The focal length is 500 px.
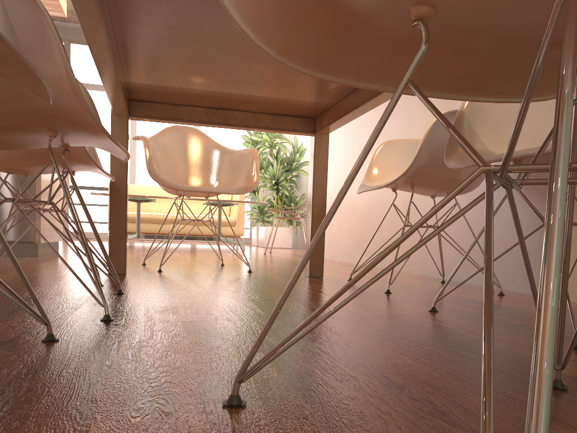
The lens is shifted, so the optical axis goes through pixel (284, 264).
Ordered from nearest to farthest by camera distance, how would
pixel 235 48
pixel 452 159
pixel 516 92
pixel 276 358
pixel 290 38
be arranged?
pixel 290 38 → pixel 516 92 → pixel 276 358 → pixel 452 159 → pixel 235 48

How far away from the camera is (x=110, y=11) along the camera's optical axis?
1.32 meters

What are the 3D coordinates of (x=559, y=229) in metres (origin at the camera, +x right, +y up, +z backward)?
(0.12, 0.02, -0.23)

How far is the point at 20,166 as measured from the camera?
181cm

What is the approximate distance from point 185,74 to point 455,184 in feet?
3.73

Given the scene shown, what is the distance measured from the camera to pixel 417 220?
2995 millimetres

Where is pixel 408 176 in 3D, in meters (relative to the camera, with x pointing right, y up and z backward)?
(0.49, 0.35, -1.97)

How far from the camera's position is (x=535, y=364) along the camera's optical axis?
20 centimetres

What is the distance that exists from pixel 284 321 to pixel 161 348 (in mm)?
390

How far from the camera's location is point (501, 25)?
1.64ft

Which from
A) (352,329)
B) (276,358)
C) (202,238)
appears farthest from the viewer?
(202,238)

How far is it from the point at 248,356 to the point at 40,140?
0.98 meters

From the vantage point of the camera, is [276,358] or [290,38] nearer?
[290,38]

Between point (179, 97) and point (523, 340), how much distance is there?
5.58ft

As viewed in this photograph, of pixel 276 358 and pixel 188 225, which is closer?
pixel 276 358

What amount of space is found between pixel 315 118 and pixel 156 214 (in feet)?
14.8

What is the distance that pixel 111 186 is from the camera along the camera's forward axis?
2229 mm

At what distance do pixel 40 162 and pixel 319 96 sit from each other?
43.6 inches

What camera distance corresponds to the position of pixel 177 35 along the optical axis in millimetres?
1470

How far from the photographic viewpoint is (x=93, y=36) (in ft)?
4.28

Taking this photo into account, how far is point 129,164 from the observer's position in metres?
8.18

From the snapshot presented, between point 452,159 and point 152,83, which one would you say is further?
point 152,83

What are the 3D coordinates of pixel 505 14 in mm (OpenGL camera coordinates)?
(207, 235, -468)
